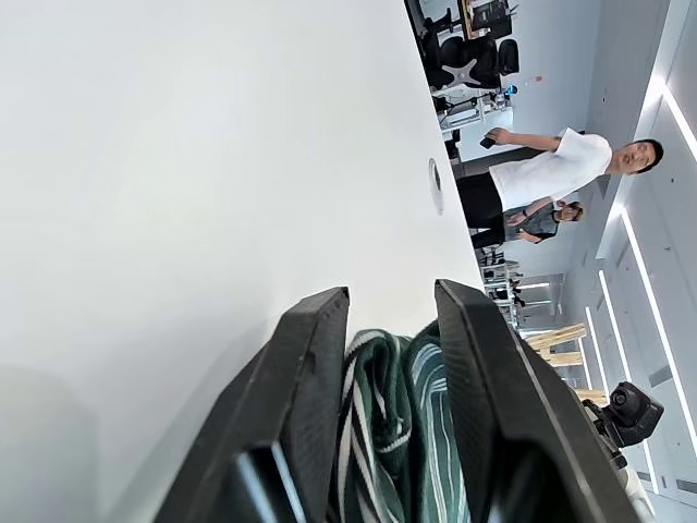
The spot at pixel (454, 413) closer than 14 centimetres to the lens? Reply YES or NO. -> YES
I'd like the distance from the camera to the spot at pixel (468, 474). In centimetres, please. No need to be exact. Tell me briefly. -> 7 centimetres from the camera.
is the spot at pixel (265, 362) further away than 10 centimetres from cam
Reply YES or NO. -> NO
